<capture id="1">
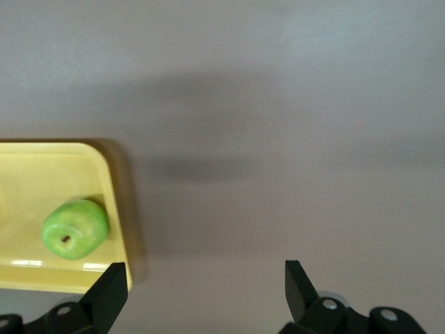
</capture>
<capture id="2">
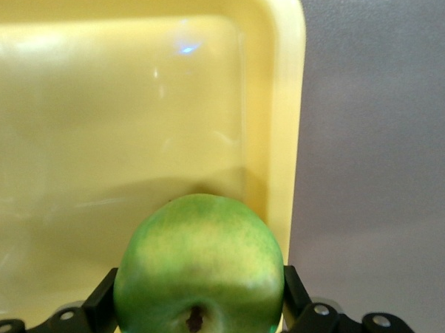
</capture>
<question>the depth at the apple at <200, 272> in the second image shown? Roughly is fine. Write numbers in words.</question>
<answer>eleven centimetres</answer>
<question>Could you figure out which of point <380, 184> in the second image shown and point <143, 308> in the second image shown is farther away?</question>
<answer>point <380, 184> in the second image shown</answer>
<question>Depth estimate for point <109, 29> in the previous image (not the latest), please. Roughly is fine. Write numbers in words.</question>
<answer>thirty-one centimetres</answer>
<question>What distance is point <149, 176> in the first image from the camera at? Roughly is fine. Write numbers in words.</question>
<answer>thirty-eight centimetres</answer>
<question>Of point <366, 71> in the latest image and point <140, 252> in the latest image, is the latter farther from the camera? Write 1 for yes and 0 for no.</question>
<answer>0</answer>
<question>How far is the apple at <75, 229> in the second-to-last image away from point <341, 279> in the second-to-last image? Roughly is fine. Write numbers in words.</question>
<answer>thirty-nine centimetres</answer>
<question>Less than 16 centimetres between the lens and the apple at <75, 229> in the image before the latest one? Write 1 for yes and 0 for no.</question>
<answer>0</answer>
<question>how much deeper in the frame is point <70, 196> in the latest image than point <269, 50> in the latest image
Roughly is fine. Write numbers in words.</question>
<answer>five centimetres</answer>
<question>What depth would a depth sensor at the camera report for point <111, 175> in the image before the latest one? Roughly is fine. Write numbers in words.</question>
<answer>thirty-eight centimetres</answer>
